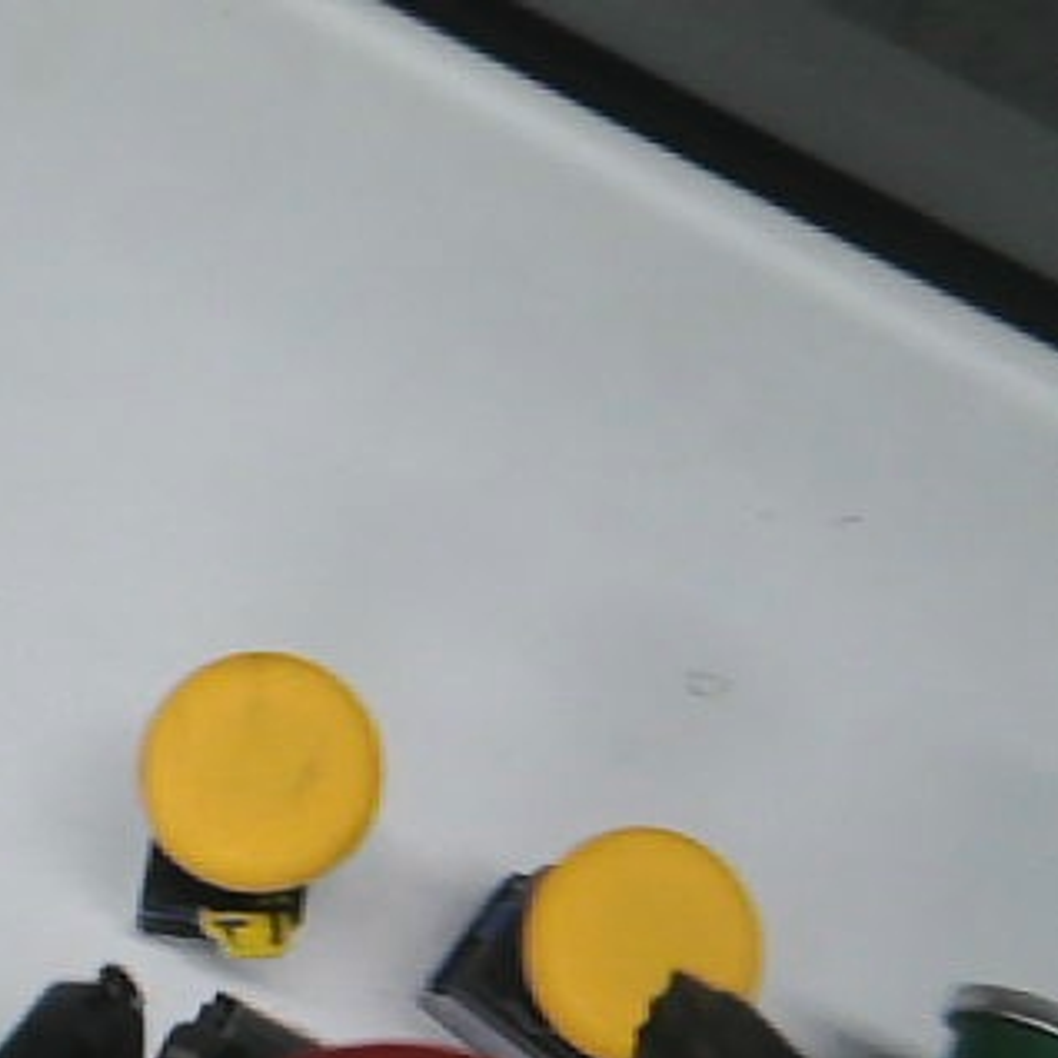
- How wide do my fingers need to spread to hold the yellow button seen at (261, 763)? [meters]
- Roughly 0.036 m
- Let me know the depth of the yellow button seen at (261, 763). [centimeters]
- Roughly 24.3 cm
